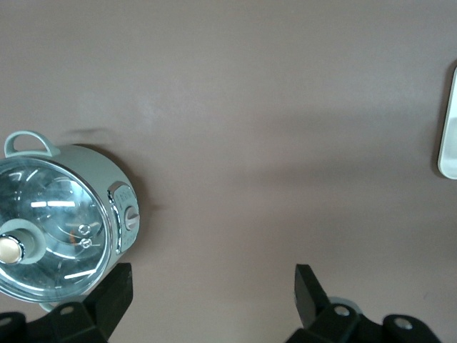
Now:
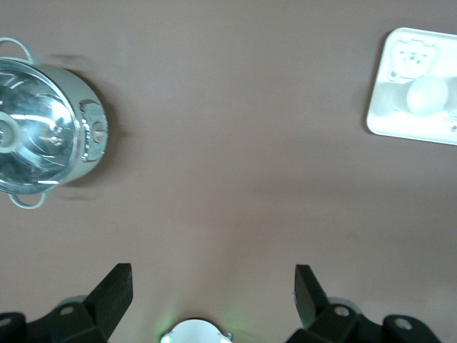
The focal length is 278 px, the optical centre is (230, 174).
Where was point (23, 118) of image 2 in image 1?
[46, 205]
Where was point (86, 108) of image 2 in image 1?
[115, 196]
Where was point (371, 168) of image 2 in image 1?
[447, 217]
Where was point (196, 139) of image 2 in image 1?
[238, 205]
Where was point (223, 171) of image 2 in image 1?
[271, 237]
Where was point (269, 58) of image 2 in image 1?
[315, 106]
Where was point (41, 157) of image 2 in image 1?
[68, 247]
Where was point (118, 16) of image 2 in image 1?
[139, 81]
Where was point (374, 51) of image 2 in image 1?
[440, 84]
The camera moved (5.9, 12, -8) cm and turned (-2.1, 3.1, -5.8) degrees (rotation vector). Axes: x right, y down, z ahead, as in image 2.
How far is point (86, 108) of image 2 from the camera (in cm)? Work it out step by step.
In image 1: (115, 196)
Lens distortion: small
Without the rotation = (115, 196) rotated by (2.1, -3.1, 5.8) degrees = (96, 173)
Parallax in y = 173 − 108 = 65 px
Pixels from centre = 173 − 174 = -1 px
Depth = (focal length × move down − pixels from centre × move ahead) ÷ parallax = (278 × 12 − (-1) × (-8)) ÷ 65 = (3336 − 8) ÷ 65 = 3328 ÷ 65 = 51.2 cm
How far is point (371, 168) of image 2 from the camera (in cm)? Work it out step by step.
In image 1: (447, 217)
Lens distortion: small
Without the rotation = (447, 217) rotated by (2.1, -3.1, 5.8) degrees = (418, 225)
Parallax in y = 225 − 168 = 57 px
Pixels from centre = 225 − 174 = 51 px
Depth = (focal length × move down − pixels from centre × move ahead) ÷ parallax = (278 × 12 − 51 × (-8)) ÷ 57 = (3336 − (-408)) ÷ 57 = 3744 ÷ 57 = 65.7 cm
